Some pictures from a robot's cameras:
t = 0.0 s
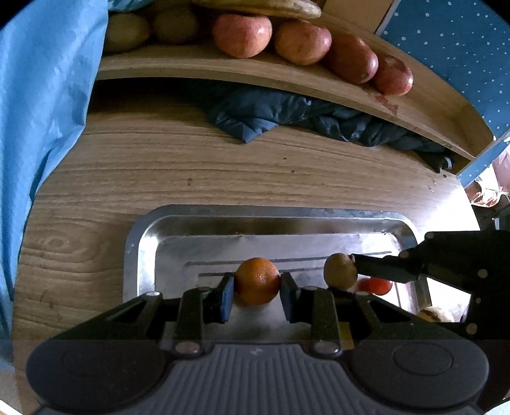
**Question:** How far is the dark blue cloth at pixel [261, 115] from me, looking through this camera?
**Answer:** Roughly 23.3 cm.

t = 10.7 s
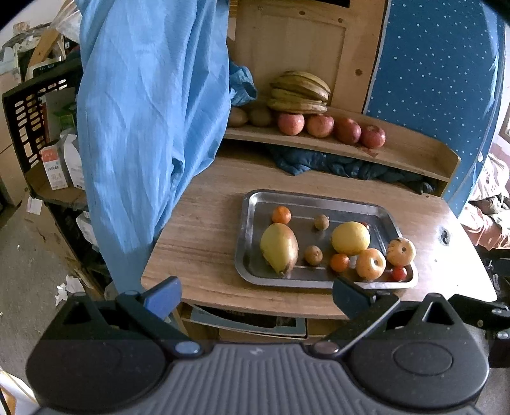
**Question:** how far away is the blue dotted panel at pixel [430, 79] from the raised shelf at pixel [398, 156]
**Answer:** They're about 24.3 cm apart.

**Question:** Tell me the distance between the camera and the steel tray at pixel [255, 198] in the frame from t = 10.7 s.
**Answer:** Maybe 42.1 cm.

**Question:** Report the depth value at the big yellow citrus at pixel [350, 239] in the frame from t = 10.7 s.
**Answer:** About 33.2 cm from the camera.

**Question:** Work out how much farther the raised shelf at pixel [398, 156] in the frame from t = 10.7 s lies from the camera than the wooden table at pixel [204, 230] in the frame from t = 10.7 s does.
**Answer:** Close to 15.3 cm.

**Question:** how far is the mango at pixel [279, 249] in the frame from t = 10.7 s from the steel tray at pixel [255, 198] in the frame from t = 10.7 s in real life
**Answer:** Just about 14.4 cm.

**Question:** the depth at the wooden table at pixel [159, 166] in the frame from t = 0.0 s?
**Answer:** Depth: 20.1 cm.

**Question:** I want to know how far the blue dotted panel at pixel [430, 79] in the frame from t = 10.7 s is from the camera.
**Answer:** I'd say 40.6 cm.

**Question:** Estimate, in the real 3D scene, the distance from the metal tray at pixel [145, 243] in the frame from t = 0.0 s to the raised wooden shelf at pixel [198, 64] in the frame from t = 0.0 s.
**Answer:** 17.2 cm

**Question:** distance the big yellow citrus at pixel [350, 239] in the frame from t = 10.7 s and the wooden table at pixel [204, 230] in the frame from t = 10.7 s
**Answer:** About 22.6 cm apart.

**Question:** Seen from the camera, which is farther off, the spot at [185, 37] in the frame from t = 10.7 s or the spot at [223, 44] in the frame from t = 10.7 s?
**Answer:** The more distant is the spot at [223, 44] in the frame from t = 10.7 s.

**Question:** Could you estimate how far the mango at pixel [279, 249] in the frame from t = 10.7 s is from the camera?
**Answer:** Roughly 30.4 cm from the viewpoint.

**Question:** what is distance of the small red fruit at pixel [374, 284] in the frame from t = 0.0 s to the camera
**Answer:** Its depth is about 18.9 cm.

